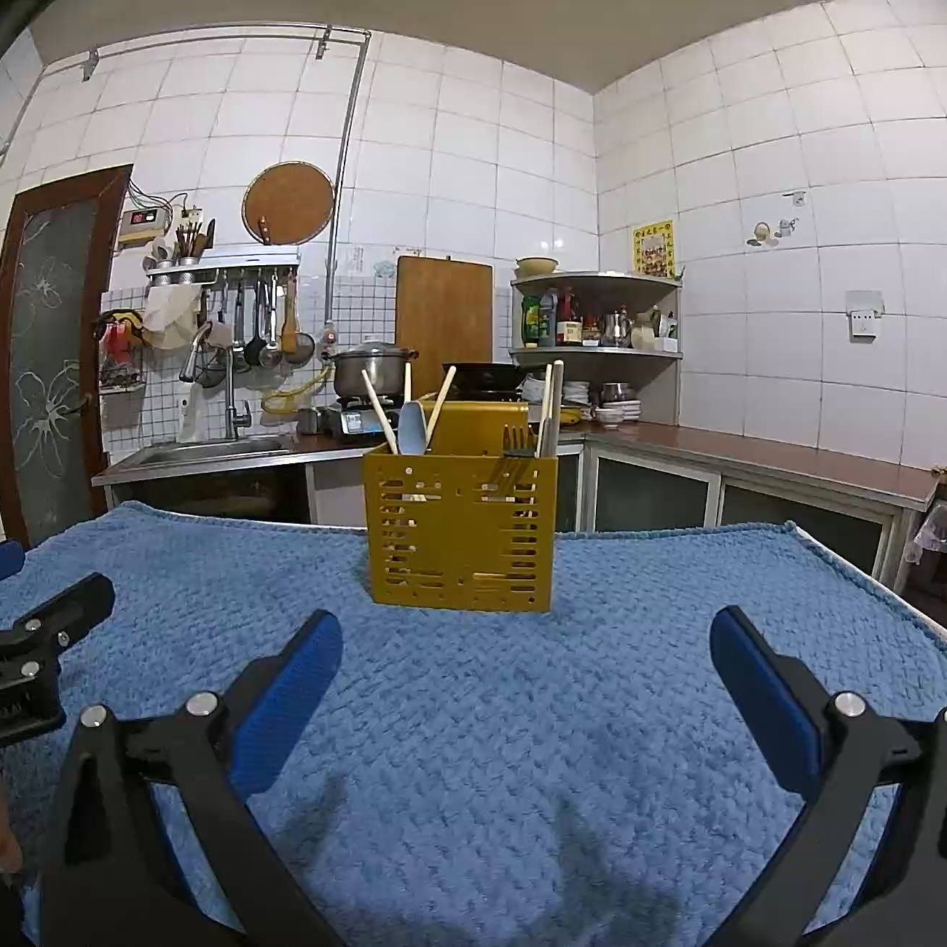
Q1. Exceeds 9 inches in width: the yellow perforated metal utensil caddy seen at (x=459, y=530)?
A1. Nope

Q2. How far into the scene is the yellow perforated metal utensil caddy seen at (x=459, y=530), counting from the camera, in inches?
A2. 13.7

